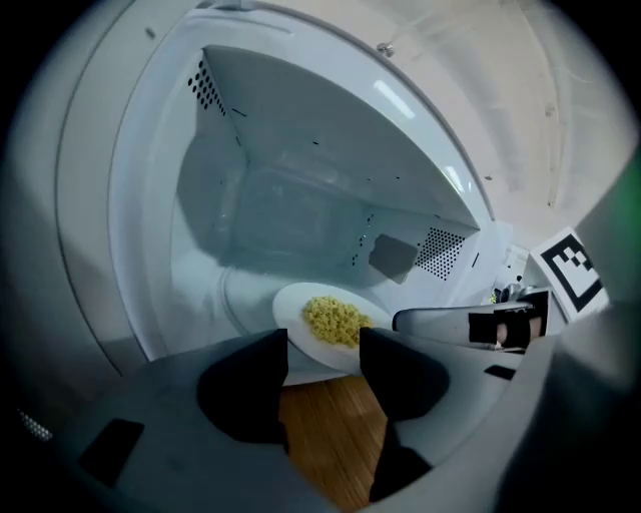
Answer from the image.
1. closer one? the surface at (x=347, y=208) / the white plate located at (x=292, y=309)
the white plate located at (x=292, y=309)
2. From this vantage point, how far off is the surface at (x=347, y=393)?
approx. 13.5cm
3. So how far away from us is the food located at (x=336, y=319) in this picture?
approx. 16.0cm
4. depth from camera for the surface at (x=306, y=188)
approx. 29.8cm
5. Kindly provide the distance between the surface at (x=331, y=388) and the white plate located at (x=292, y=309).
approx. 10.2cm
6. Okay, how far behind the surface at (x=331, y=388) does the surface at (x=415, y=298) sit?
approx. 7.1cm
